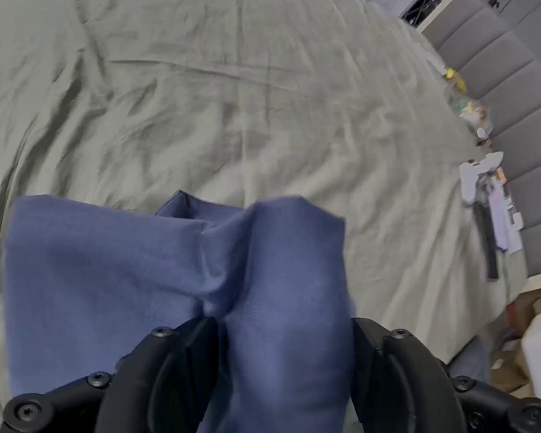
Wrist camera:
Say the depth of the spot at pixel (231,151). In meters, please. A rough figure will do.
It's roughly 0.22 meters from the lens.
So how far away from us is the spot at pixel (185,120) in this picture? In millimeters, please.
Somewhere near 214 millimeters.
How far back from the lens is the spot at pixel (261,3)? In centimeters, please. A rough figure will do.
Roughly 36 centimeters.
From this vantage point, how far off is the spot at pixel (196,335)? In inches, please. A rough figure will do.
4 inches from the camera.
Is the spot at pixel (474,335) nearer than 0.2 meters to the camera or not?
No
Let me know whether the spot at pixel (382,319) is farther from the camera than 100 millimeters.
Yes
